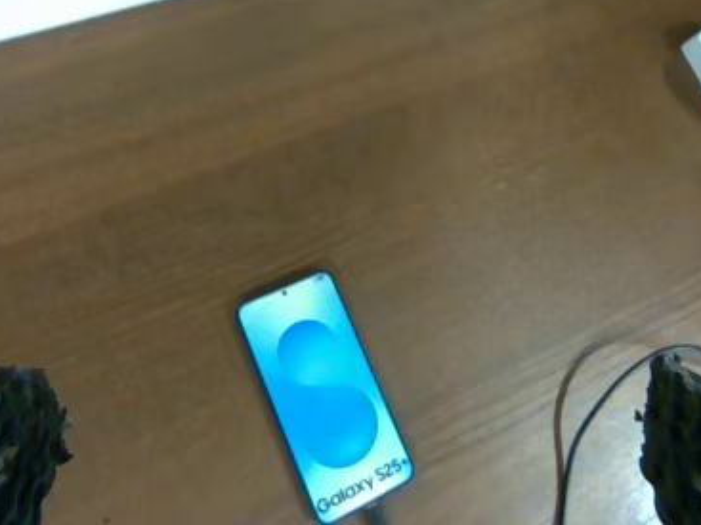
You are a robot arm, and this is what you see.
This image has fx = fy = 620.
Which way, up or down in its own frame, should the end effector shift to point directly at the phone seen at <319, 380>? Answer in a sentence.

In the gripper's own frame, pointing straight at the phone seen at <319, 380> requires the gripper to move down.

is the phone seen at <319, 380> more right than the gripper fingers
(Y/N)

N

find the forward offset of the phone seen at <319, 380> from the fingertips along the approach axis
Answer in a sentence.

Along the tool axis, the phone seen at <319, 380> sits beyond the tool tip by 259 mm.

